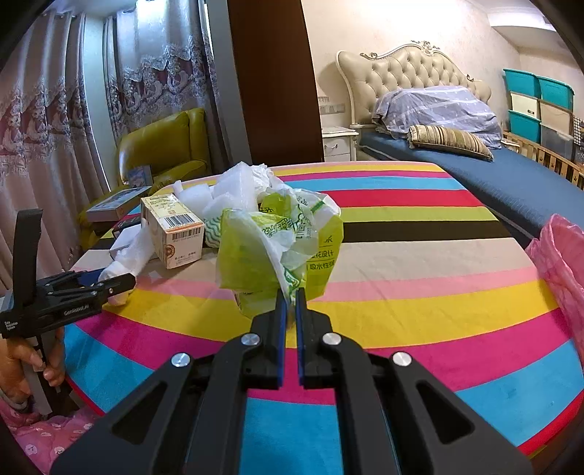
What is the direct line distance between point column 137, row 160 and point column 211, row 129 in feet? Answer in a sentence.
The direct distance between point column 137, row 160 and point column 211, row 129 works out to 2.1 feet.
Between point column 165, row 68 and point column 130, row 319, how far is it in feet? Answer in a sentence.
The segment joining point column 130, row 319 and point column 165, row 68 has a length of 6.8 feet.
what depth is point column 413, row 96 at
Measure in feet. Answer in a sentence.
Point column 413, row 96 has a depth from the camera of 4.1 feet.
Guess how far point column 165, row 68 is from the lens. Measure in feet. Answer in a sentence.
The picture puts point column 165, row 68 at a depth of 4.2 feet.
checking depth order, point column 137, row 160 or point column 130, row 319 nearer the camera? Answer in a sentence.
Between point column 137, row 160 and point column 130, row 319, the one that comes first in depth is point column 130, row 319.
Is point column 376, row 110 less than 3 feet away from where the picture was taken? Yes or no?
No
